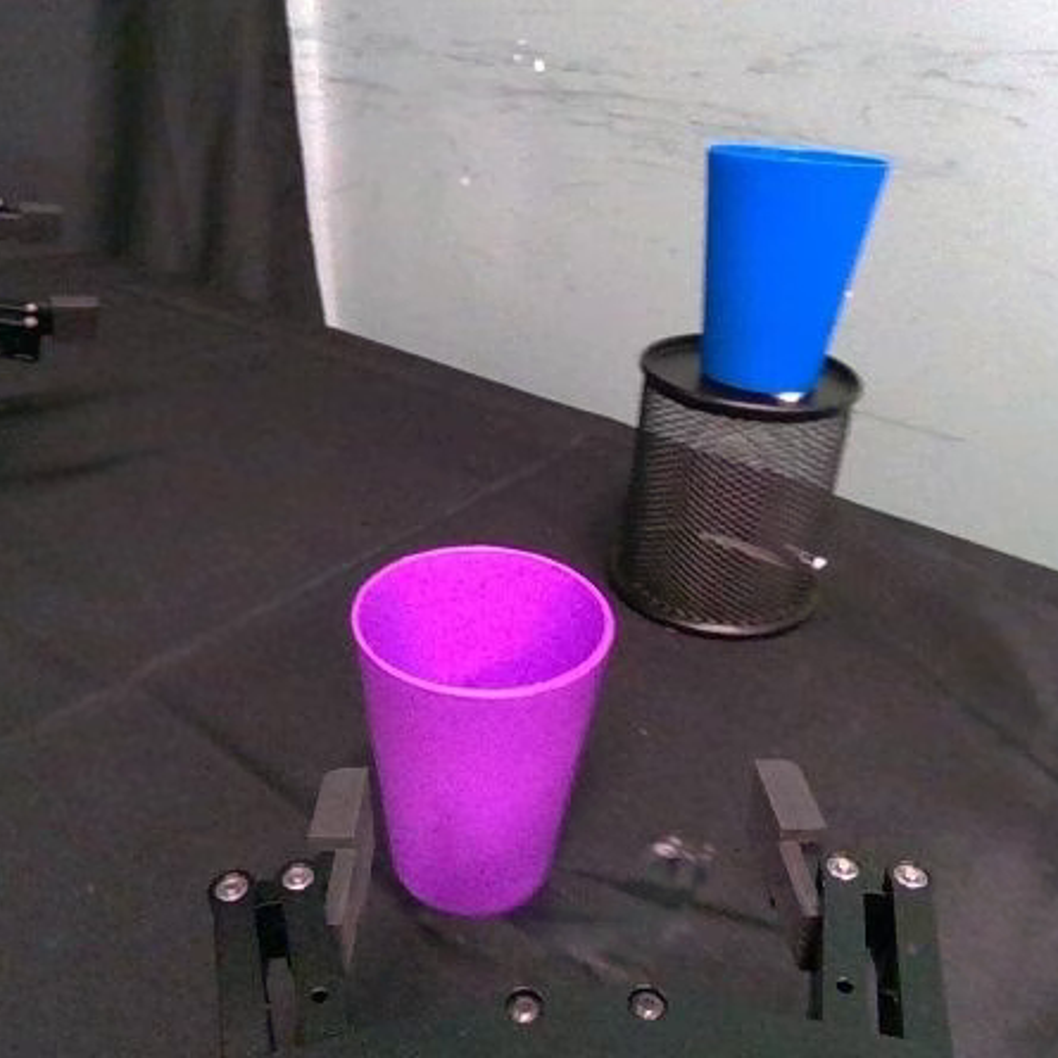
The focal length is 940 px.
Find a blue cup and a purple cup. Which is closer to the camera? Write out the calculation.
Blue cup: pixel (788, 208), depth ≈ 30.7 cm
Purple cup: pixel (481, 640), depth ≈ 26.6 cm
Compare the depths: 26.6 < 30.7
Closer to the camera: purple cup
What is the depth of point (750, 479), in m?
0.337
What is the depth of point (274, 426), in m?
0.531
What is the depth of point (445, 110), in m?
0.929
